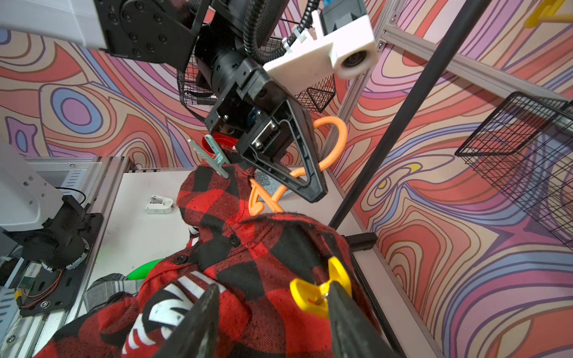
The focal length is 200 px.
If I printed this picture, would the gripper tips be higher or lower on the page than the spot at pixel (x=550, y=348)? higher
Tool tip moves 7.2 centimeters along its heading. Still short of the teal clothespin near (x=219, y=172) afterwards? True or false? true
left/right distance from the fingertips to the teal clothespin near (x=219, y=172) left: 7.6 centimeters
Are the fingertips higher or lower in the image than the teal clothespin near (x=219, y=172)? lower
